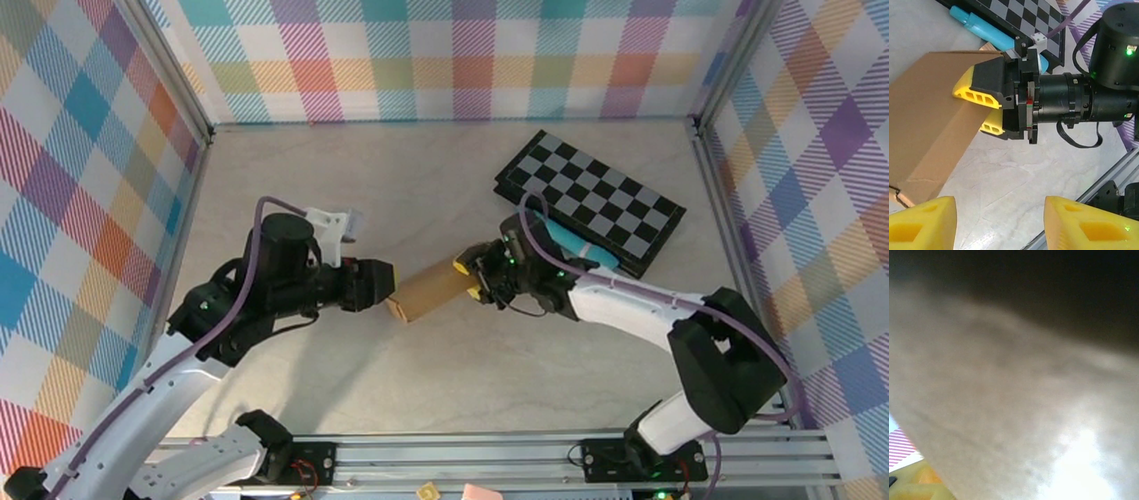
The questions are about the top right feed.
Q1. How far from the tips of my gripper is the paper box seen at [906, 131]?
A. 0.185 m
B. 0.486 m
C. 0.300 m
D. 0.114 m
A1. A.

